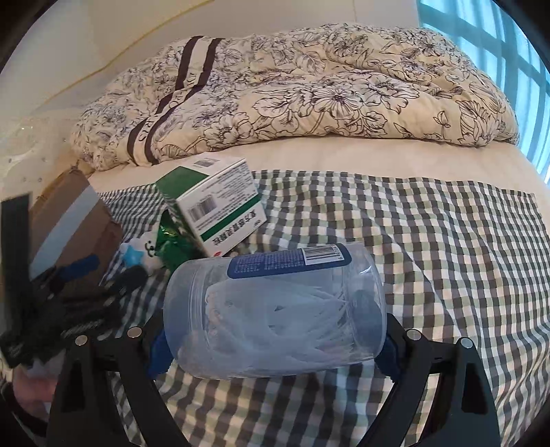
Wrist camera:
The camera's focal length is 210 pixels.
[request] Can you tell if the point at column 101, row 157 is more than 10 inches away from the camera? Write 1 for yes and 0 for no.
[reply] 1
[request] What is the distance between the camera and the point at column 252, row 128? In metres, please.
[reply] 0.359 metres
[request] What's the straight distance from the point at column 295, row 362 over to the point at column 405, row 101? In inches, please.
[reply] 15.5 inches
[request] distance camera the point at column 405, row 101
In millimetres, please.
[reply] 260 millimetres
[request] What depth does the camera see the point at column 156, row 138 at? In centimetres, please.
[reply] 43.9 centimetres
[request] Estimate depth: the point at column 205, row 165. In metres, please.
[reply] 0.194 metres
